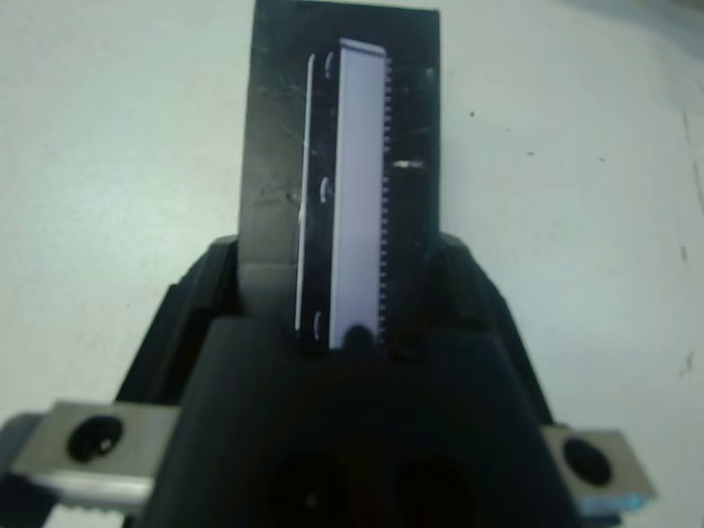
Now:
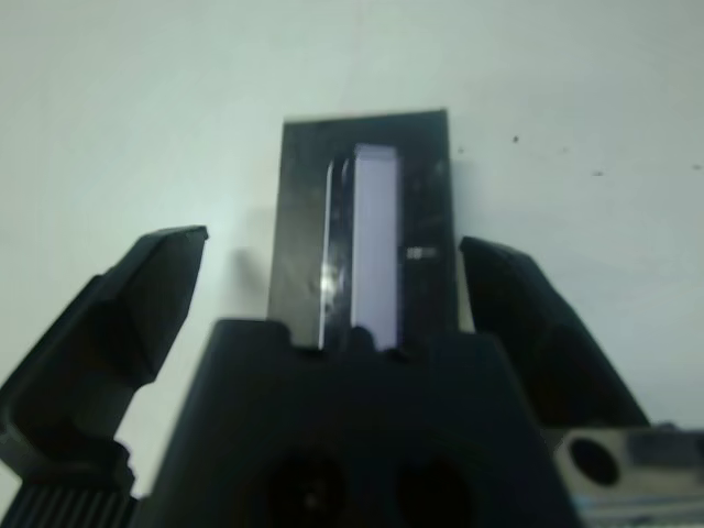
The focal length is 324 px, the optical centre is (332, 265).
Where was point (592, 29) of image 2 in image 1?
[538, 31]
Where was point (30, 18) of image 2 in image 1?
out of view
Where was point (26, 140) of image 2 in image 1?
out of view
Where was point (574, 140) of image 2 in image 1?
[516, 124]
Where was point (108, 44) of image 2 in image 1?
out of view
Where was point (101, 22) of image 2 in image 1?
out of view
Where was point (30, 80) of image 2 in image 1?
out of view
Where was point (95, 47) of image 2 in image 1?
out of view
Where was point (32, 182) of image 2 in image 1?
out of view
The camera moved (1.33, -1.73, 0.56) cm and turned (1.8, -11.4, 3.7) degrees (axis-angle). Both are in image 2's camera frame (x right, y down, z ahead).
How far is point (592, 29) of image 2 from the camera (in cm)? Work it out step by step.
Match in image 1: (538, 31)
Lens distortion: too large to triangulate
Depth by eye: about 12.7 cm
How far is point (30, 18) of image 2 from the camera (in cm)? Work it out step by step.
Match in image 1: out of view, so can't triangulate
Depth by eye: about 18.5 cm
